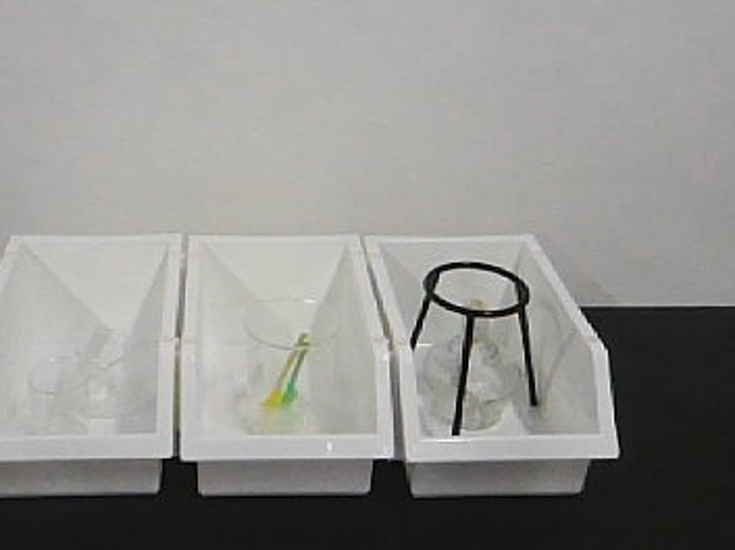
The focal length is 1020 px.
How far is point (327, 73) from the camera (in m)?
0.922
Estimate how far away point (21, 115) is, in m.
0.925
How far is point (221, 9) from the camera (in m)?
0.897
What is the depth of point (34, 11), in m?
0.891
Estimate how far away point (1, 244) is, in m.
0.979
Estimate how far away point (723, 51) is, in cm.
92.7
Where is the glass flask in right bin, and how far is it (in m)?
(492, 396), 0.850 m
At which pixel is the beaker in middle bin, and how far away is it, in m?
(280, 351), 0.937 m
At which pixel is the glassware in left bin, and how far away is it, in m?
(65, 392), 0.876 m
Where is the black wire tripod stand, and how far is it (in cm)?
(454, 265), 91.5 cm
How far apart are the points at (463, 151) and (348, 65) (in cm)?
13.6
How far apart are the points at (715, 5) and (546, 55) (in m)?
0.152
